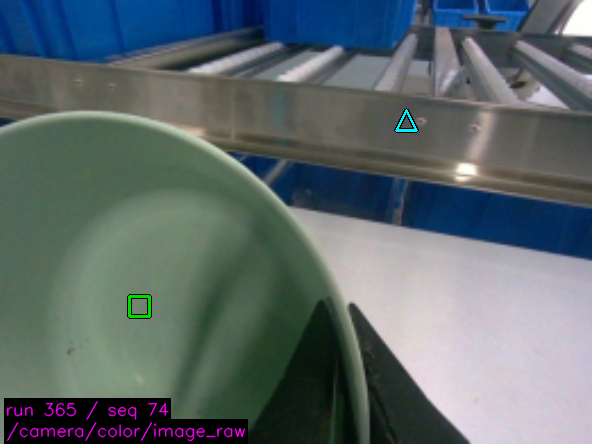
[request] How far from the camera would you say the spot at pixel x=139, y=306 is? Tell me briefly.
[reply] About 12.3 centimetres from the camera.
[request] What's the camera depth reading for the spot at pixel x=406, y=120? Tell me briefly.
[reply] Estimated at 42.4 centimetres.
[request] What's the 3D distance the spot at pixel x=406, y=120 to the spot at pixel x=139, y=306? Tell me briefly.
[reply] Straight line: 37.8 centimetres.
